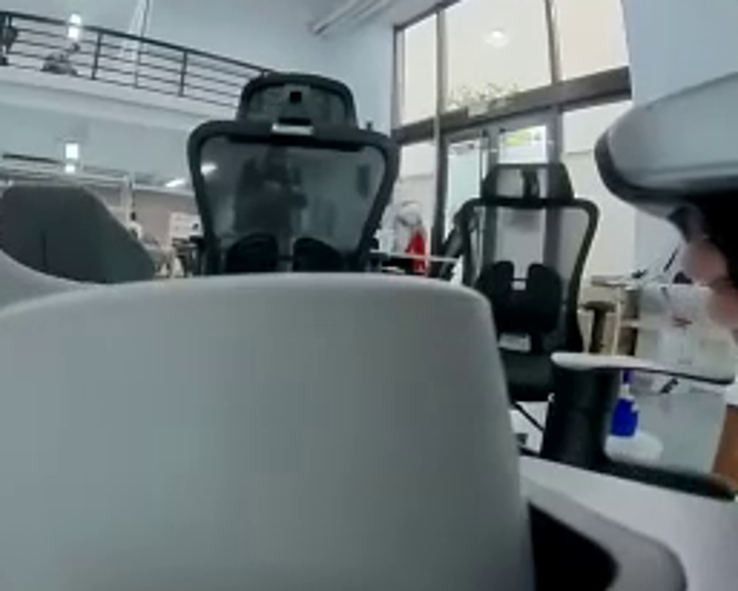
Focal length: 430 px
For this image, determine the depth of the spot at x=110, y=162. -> 5.03 m
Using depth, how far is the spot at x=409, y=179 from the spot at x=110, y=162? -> 4.14 m
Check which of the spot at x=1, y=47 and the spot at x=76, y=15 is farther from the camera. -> the spot at x=76, y=15
